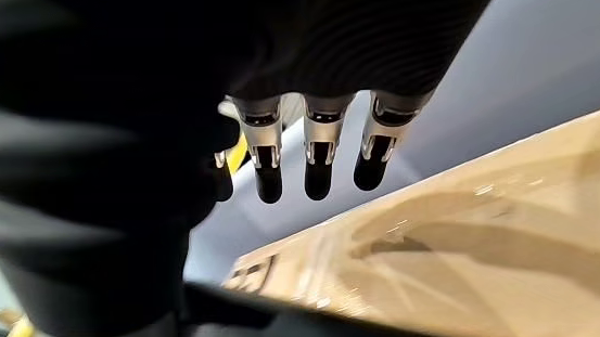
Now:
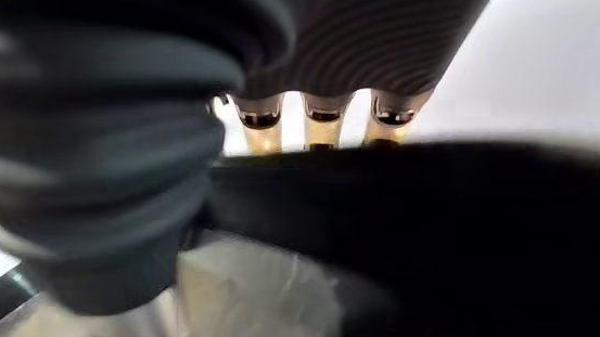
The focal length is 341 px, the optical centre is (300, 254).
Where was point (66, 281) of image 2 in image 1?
on the gripper
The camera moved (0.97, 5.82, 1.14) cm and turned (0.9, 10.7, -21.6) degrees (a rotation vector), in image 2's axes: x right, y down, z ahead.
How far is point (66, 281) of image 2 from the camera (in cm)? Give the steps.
Same point in image 1: it moves with the camera, so can't triangulate
Depth by eye ≈ 7.5 cm
